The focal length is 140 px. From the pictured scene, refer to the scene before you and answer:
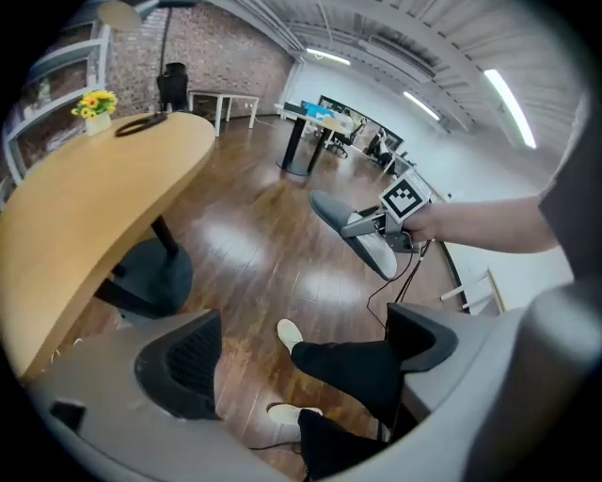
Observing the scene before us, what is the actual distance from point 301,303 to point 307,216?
87.2 centimetres

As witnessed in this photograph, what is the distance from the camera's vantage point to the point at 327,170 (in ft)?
8.244

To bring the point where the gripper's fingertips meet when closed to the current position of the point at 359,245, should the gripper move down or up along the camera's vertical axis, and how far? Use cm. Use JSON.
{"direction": "up", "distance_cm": 4.0}

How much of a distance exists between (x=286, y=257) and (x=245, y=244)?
33.1cm

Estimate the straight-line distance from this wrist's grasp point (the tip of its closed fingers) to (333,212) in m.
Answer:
0.282

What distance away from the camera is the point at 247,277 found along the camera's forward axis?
0.888m

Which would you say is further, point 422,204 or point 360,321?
point 360,321

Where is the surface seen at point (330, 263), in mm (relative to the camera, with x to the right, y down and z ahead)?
(240, 207, 1219)

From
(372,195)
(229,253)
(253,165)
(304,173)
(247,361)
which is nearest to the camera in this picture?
(247,361)

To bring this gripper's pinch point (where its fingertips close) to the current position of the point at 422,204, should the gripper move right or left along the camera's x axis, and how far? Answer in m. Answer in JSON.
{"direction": "right", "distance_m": 0.202}

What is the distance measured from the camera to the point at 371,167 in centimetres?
435.5

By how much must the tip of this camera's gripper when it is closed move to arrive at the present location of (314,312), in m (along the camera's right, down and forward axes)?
(0.071, 0.445, 0.799)

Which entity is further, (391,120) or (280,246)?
(391,120)

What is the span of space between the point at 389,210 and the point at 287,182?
5.568 ft

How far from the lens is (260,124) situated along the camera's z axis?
3155 mm

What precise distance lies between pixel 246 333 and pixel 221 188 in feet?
4.269

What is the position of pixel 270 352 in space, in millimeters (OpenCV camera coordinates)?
(-185, 640, 668)

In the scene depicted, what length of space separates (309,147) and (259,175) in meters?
2.240

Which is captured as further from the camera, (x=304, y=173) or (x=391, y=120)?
(x=391, y=120)

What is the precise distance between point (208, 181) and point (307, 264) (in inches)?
51.77

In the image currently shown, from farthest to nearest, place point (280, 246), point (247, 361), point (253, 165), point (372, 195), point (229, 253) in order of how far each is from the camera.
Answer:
point (372, 195)
point (253, 165)
point (280, 246)
point (229, 253)
point (247, 361)

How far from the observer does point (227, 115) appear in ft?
8.383

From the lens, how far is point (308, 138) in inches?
145.70

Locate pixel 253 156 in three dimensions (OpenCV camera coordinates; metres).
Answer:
(-0.742, -1.239, 1.887)

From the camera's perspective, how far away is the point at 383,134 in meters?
4.216

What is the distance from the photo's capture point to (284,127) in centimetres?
371.1

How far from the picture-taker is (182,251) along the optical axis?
792 millimetres
